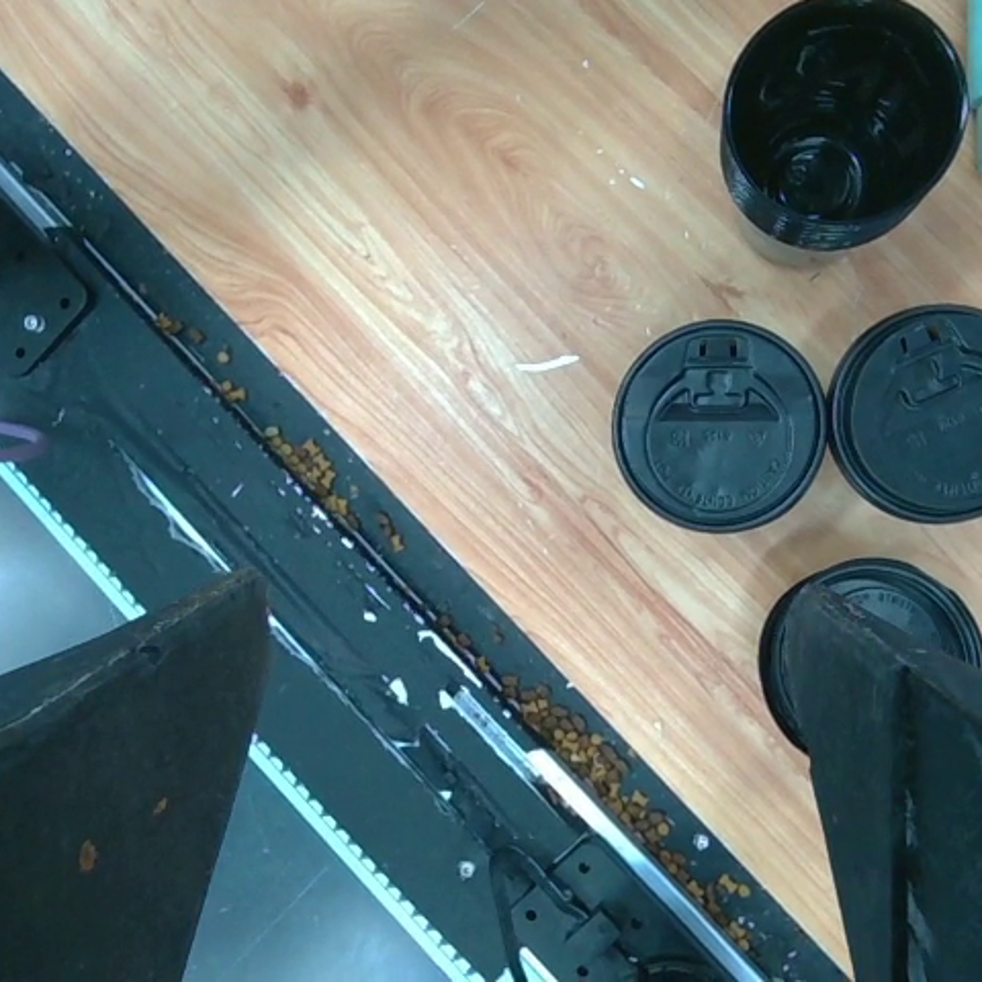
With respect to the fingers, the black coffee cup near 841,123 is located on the right.
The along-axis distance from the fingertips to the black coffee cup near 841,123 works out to 12 inches.
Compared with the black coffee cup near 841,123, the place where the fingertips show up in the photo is lower.
